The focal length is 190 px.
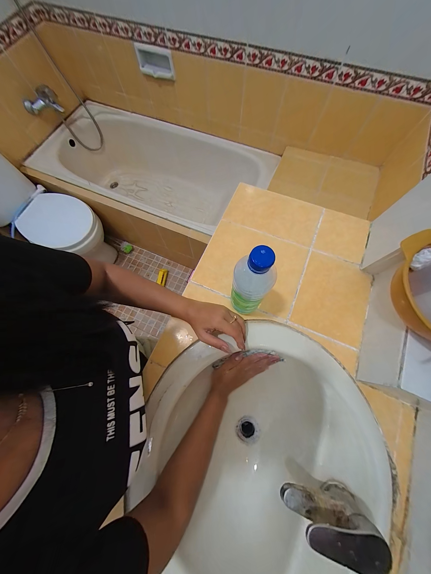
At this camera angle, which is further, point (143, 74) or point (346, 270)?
point (143, 74)

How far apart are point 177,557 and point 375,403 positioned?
47.0 cm

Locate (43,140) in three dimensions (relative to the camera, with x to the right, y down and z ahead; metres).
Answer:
(-1.219, -1.036, 1.362)

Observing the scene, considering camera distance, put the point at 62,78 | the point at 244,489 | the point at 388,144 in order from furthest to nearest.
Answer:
the point at 62,78 → the point at 388,144 → the point at 244,489

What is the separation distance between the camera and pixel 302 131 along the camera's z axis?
1054mm

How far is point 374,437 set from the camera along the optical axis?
0.370 metres

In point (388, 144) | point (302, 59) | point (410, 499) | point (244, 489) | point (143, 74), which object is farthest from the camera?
point (143, 74)

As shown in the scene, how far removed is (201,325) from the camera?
389 mm

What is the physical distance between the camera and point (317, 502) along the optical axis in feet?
0.973

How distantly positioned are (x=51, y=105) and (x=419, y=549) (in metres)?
2.387

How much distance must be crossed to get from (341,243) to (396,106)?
0.849m

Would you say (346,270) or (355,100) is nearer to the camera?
(346,270)

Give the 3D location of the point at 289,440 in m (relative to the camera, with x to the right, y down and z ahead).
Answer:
(0.170, 0.355, 0.444)

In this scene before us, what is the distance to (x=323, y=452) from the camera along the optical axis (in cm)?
37.4

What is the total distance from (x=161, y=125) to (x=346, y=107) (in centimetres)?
119.8

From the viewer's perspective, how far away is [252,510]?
0.398 metres

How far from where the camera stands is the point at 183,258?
139.4 cm

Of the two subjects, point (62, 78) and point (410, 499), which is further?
point (62, 78)

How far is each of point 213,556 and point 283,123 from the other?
1.609m

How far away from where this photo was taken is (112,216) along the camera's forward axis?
1.262 meters

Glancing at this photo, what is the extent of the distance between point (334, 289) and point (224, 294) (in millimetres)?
260

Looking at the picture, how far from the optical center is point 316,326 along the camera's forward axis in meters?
0.433

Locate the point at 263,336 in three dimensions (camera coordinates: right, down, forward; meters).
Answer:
(0.109, 0.113, 0.434)
